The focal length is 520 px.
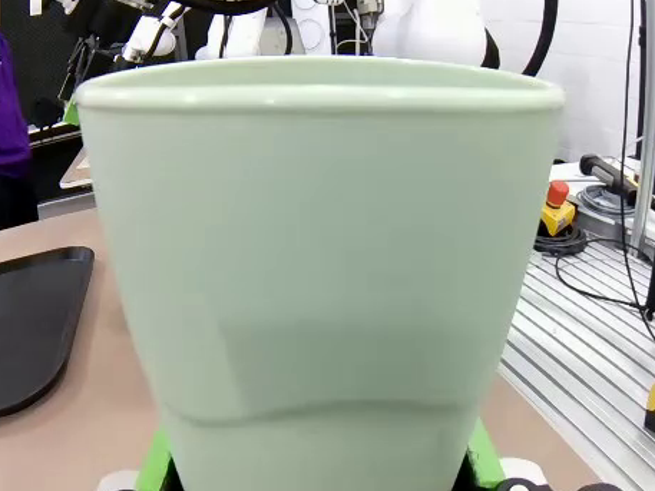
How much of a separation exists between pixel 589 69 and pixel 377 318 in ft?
9.37

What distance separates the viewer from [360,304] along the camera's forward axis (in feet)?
0.22

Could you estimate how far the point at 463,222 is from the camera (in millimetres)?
65

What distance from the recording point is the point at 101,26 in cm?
55.0

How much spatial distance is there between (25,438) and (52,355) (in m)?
0.11

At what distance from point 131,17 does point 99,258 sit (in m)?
0.30

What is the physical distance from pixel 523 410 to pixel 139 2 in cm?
59.0

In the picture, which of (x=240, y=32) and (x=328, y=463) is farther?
(x=240, y=32)

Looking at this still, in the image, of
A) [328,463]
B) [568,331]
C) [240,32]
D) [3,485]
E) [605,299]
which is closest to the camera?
[328,463]

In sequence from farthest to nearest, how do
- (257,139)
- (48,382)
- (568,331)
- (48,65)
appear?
(48,65) → (568,331) → (48,382) → (257,139)

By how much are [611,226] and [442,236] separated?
3.070 feet

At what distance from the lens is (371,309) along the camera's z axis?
0.07 metres

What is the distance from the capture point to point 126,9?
21.76 inches

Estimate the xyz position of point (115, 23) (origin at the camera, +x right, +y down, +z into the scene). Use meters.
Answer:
(-0.254, -0.273, 0.555)

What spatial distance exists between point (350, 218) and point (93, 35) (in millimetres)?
629

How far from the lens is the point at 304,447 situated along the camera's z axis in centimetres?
7.9

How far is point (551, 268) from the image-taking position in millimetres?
794

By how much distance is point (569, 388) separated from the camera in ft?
1.71

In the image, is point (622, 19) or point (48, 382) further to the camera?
point (622, 19)

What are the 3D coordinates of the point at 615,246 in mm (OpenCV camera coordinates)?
(522, -4, 842)

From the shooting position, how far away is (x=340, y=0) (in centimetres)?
283.5

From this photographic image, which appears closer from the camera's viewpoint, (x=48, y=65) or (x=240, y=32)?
(x=240, y=32)

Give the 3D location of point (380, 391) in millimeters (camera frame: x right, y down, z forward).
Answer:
(8, 22, 75)
